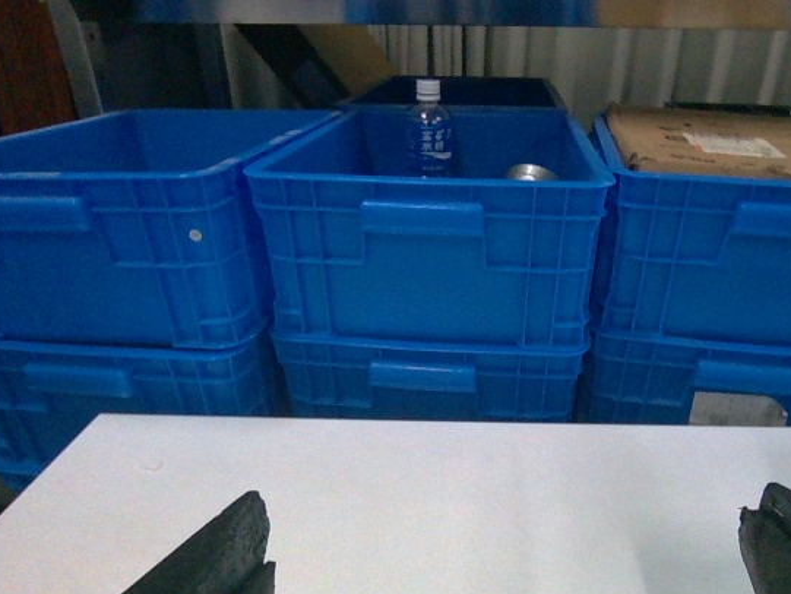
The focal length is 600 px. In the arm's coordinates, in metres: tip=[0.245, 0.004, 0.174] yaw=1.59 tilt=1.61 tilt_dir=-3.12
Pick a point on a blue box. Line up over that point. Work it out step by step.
Blue box: at (480, 256)
Going straight down, the gripper lands: below the image
Gap right in the image ≈ 0.005 m
Gap up in the image ≈ 0.437 m
Image right, in the arm's axes = (cos(yaw), sin(yaw)) = (cos(1.59), sin(1.59)) = (-0.019, 1.000)
Image up, in the arm's axes = (-sin(yaw), cos(yaw)) = (-1.000, -0.019)
Move = gap right × image right + gap up × image up = 0.005 × (-0.019, 1.000) + 0.437 × (-1.000, -0.019) = (-0.437, -0.003) m
Target = tip + move = (0.245, 0.004) + (-0.437, -0.003) = (-0.192, 0.001) m
Distance to move = √((-0.437)² + (-0.003)²) = 0.437 m
Already lined up (within 0.02 m)? 0.437 ≥ 0.02, so no
